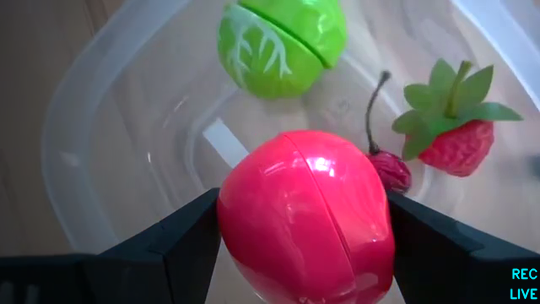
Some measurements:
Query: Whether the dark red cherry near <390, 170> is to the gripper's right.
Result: yes
